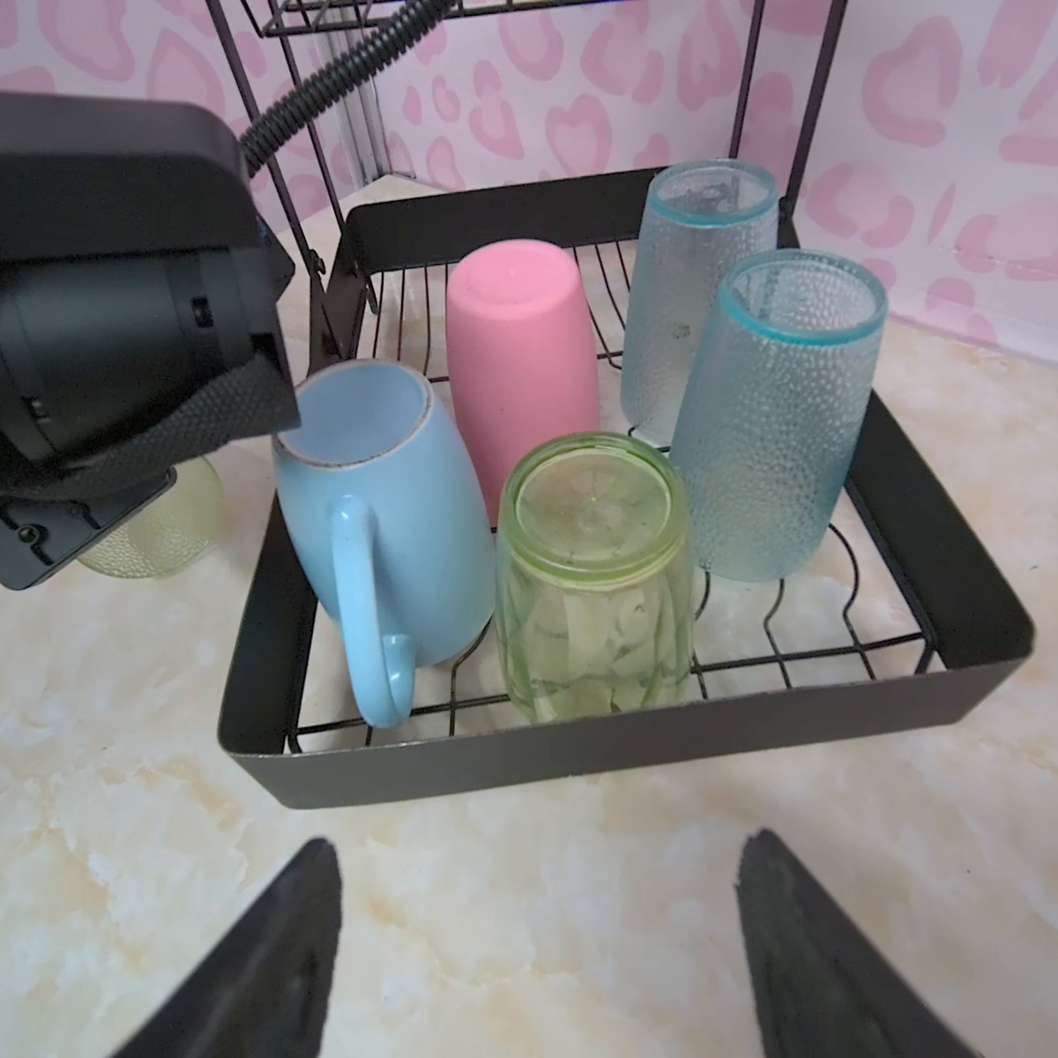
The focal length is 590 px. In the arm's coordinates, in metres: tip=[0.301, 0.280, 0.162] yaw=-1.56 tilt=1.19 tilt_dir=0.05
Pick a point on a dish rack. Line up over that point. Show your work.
Dish rack: pixel (607, 746)
Spot straight below the gripper: (567, 987)
Gap right in the picture ~ 0.020 m
Gap up in the picture ~ 0.061 m
Picture right, in the arm's axes = (cos(yaw), sin(yaw)) = (cos(-1.56), sin(-1.56)) = (0.011, -1.000)
Picture up, in the arm's axes = (-sin(yaw), cos(yaw)) = (1.000, 0.011)
Move = gap right * picture right + gap up * picture up = 0.020 * (0.011, -1.000) + 0.061 * (1.000, 0.011) = (0.061, -0.019) m
New position = tip + move = (0.301, 0.280) + (0.061, -0.019) = (0.362, 0.261) m
Distance to move = sqrt(0.061**2 + (-0.019)**2) = 0.064 m
Lined up to begin with (within 0.02 m)? 0.064 >= 0.02, so no
